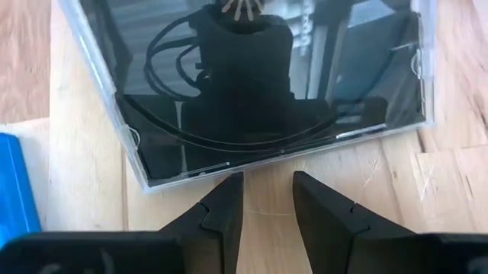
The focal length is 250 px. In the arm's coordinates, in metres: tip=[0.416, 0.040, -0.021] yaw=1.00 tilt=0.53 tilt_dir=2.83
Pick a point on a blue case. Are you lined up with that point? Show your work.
Blue case: pixel (19, 218)
Going straight down, the gripper lands at: (268, 180)
Error right in the image ≈ -0.103 m
Error up in the image ≈ -0.017 m
Image right, in the arm's axes = (cos(yaw), sin(yaw)) = (cos(1.00), sin(1.00)) = (0.540, 0.841)
Image up, in the arm's axes = (-sin(yaw), cos(yaw)) = (-0.841, 0.540)
Move = error right · image right + error up · image up = -0.103 · (0.540, 0.841) + (-0.017) · (-0.841, 0.540) = (-0.041, -0.096) m
Target = tip + move = (0.416, 0.040) + (-0.041, -0.096) = (0.375, -0.056) m
Length of the move = √((-0.041)² + (-0.096)²) = 0.104 m
Lined up (within 0.02 m)? 0.104 ≥ 0.02, so no
